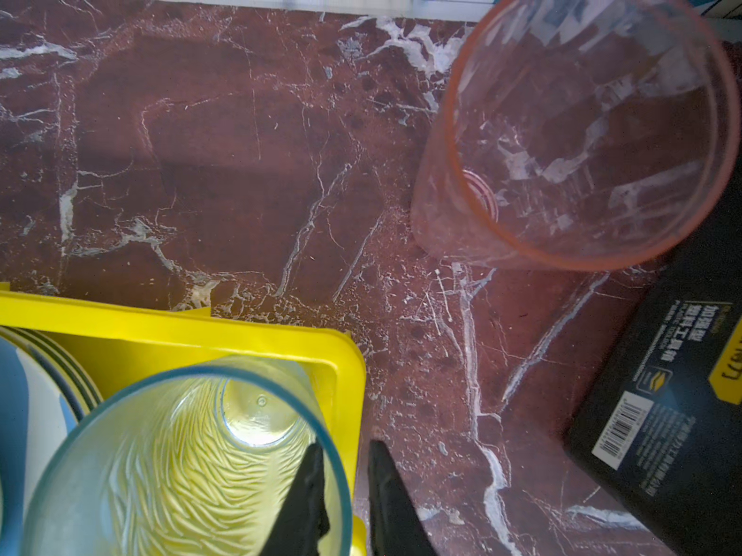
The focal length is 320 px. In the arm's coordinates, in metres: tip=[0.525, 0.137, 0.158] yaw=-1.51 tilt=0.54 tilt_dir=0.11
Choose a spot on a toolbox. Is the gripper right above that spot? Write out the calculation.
Toolbox: at (707, 389)
Where the gripper would land: (345, 393)
Gap right in the picture ≈ 0.178 m
Gap up in the picture ≈ 0.001 m
Picture right, in the arm's axes = (cos(yaw), sin(yaw)) = (cos(-1.51), sin(-1.51)) = (0.061, -0.998)
Picture up, in the arm's axes = (-sin(yaw), cos(yaw)) = (0.998, 0.061)
Move = gap right · picture right + gap up · picture up = 0.178 · (0.061, -0.998) + 0.001 · (0.998, 0.061) = (0.012, -0.178) m
New position = tip + move = (0.525, 0.137) + (0.012, -0.178) = (0.537, -0.041) m
Length of the move = √(0.012² + (-0.178)²) = 0.178 m
Lined up (within 0.02 m)? 0.178 ≥ 0.02, so no
